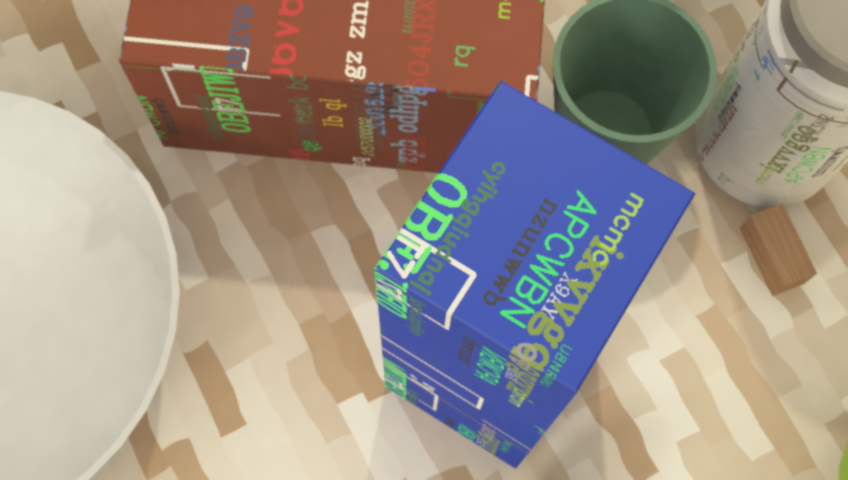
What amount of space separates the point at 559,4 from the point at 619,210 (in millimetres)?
262

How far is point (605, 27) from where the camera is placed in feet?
1.721

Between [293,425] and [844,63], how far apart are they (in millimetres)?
274

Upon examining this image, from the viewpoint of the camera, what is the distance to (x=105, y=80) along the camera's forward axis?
22.66 inches

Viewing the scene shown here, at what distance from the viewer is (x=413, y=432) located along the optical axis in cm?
52.8

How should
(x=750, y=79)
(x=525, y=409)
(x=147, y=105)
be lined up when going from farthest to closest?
1. (x=147, y=105)
2. (x=750, y=79)
3. (x=525, y=409)

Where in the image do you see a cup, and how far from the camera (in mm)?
[633, 73], 556 mm

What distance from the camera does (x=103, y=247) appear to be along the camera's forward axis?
21.21 inches

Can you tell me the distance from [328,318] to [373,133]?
0.087 metres

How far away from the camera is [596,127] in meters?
0.490

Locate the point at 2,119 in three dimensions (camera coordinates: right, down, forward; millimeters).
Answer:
(-188, -54, 531)

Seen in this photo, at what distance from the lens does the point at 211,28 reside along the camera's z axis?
1.577 feet

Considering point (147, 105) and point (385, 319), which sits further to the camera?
point (147, 105)

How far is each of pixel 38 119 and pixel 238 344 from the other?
0.133 meters

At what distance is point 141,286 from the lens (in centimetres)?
52.5

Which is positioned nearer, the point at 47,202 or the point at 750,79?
the point at 750,79

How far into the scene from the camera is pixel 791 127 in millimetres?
475

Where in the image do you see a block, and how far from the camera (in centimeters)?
(777,249), 53.5 centimeters

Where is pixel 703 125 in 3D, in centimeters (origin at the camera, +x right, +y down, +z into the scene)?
(12.9, -5.3, 55.0)
